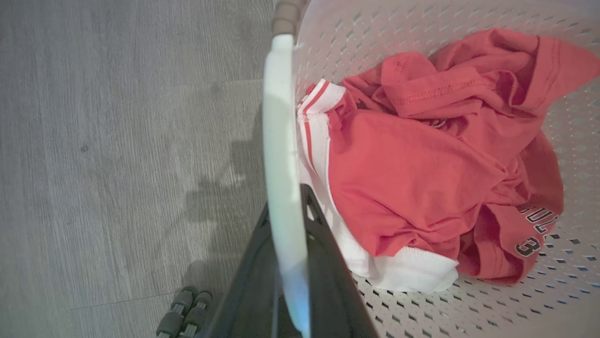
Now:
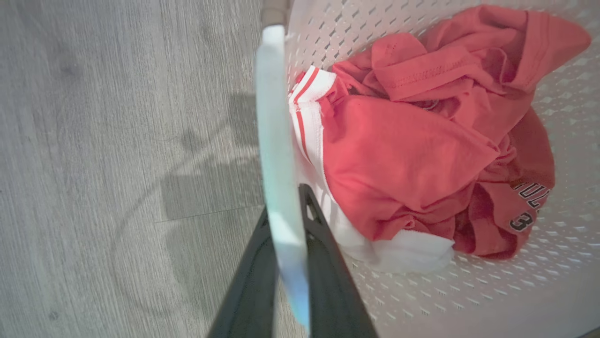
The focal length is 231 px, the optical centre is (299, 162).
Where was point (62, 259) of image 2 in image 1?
[97, 108]
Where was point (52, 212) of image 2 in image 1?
[95, 76]
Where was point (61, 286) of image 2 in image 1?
[94, 127]
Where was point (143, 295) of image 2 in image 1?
[152, 136]
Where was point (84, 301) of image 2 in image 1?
[108, 139]
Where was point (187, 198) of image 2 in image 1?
[188, 72]
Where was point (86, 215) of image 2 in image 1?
[119, 79]
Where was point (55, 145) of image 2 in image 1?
[103, 33]
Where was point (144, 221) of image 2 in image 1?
[158, 85]
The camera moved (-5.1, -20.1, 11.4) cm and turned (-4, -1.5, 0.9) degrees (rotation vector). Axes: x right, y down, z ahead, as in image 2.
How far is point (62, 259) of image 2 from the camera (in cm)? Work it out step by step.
Match in image 1: (97, 108)
Lens distortion: too large to triangulate
Depth ≈ 22.6 cm
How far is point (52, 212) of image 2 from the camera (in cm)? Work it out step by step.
Match in image 1: (95, 76)
Lens distortion: too large to triangulate
Depth ≈ 22.3 cm
